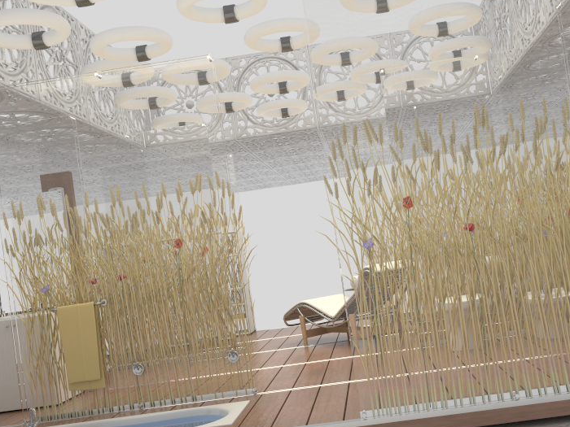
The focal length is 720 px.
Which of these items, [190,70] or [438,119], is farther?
[190,70]

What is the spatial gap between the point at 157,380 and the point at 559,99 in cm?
349

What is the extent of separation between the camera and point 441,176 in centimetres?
410

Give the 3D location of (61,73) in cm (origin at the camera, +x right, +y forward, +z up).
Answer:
(-234, 782, 147)

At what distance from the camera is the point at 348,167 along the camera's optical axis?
417 centimetres

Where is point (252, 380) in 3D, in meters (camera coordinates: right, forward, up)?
(-0.24, 5.43, -1.25)

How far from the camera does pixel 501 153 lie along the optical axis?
407cm

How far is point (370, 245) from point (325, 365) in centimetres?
251

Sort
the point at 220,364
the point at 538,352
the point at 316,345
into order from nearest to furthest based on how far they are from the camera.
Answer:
the point at 538,352, the point at 220,364, the point at 316,345

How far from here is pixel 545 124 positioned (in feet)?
13.3

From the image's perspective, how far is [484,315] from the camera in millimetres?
4041

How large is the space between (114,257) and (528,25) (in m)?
3.40

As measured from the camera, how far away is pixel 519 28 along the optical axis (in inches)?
161

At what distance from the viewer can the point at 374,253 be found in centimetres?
413

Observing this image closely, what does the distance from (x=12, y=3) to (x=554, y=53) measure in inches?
199

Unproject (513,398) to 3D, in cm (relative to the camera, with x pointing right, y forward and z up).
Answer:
(130, 400, -105)

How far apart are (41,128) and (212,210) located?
4.82ft

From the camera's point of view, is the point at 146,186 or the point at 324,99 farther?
the point at 146,186

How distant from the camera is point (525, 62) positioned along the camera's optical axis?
408 centimetres

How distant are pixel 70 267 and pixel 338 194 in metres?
2.49

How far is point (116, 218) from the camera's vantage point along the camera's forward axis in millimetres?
5613

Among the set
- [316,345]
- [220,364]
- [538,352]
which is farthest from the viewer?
[316,345]

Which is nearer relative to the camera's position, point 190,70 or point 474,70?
point 474,70
